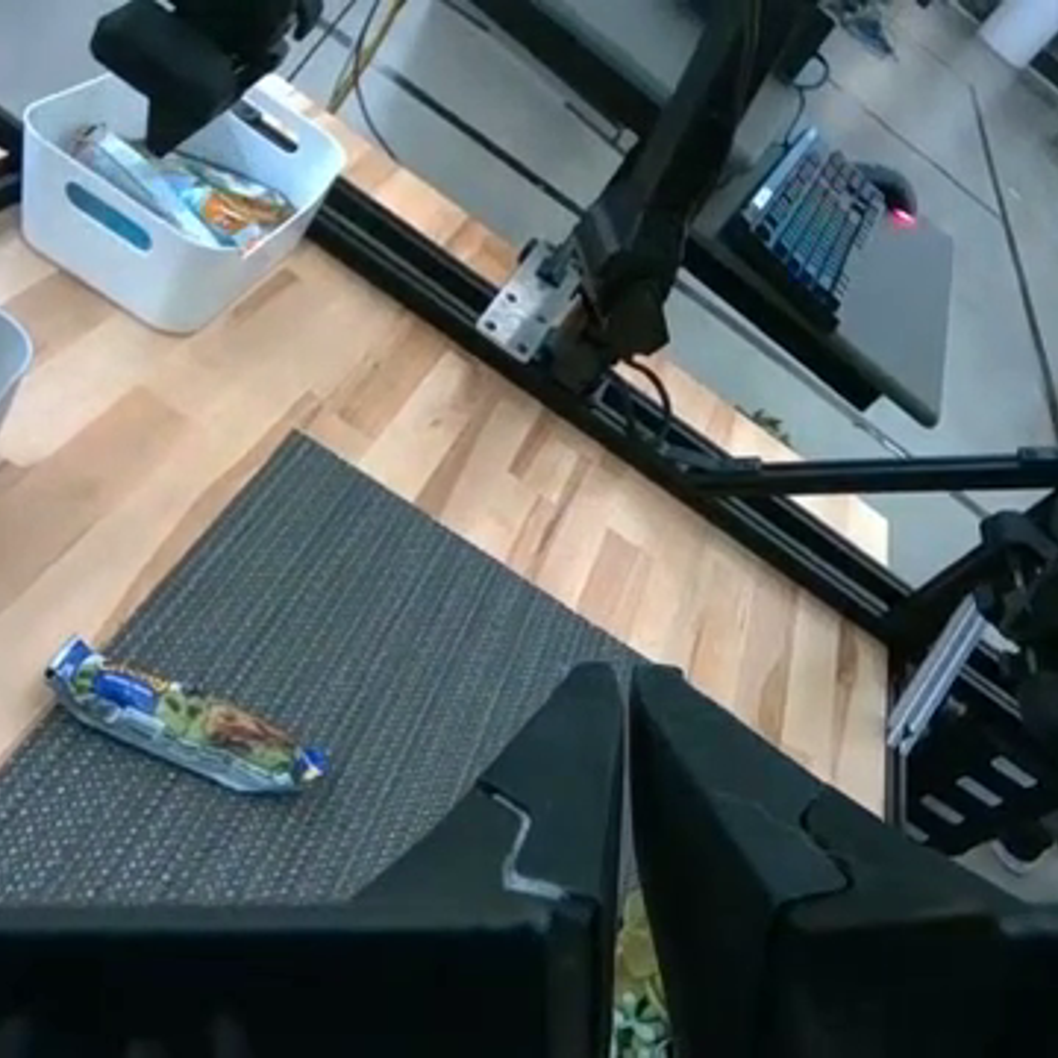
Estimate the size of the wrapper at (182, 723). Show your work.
Real size ~ 13.1 cm
Edges: (48, 664), (312, 781)
Size in pixels = sqrt((312 - 48)**2 + (781 - 664)**2) = 289 px
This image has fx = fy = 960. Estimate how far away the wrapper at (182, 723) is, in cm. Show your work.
Distance = focal length * real size / size in pixels = 960 * 13.1 / 289 = 43.5 cm
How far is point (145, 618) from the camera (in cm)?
48.3
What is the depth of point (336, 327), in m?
0.69
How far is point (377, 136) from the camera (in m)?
2.50
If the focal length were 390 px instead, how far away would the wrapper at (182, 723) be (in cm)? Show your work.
Distance = focal length * real size / size in pixels = 390 * 13.1 / 289 = 17.7 cm
